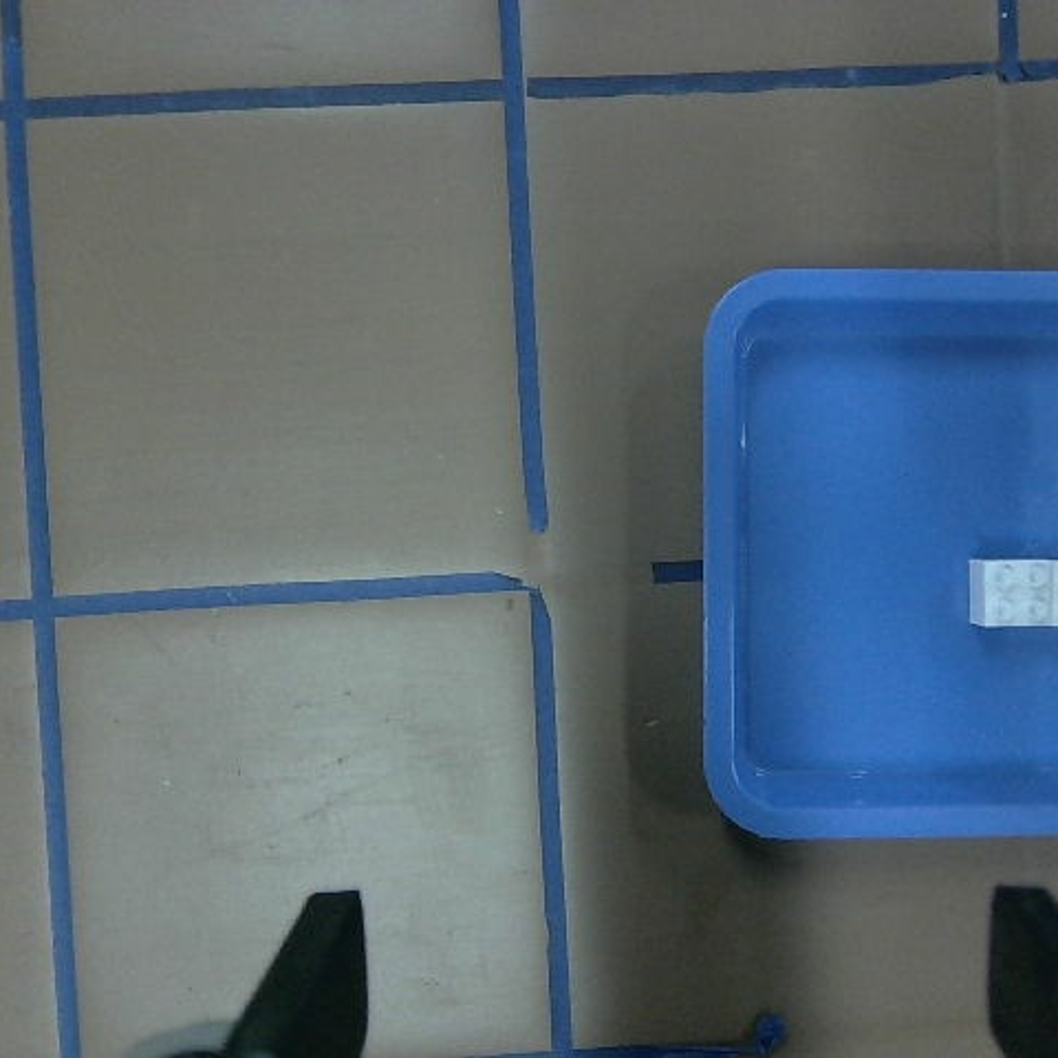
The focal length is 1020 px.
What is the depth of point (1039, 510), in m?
0.511
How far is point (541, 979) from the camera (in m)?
0.506
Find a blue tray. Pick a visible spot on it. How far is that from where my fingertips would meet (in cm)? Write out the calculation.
Where the fingertips would meet: at (682, 899), depth ≈ 16.0 cm
Blue tray: at (913, 424), depth ≈ 50.8 cm
Ahead = object depth - fingertip depth = 50.8 - 16.0 = 34.8 cm
Right of the fingertips ≈ 14.2 cm
Down from the fingertips ≈ -11.2 cm
Total distance = √(ahead² + right² + down²) = √(34.8² + 14.2² + (-11.2)²) = 39.2 cm
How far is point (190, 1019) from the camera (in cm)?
50.0
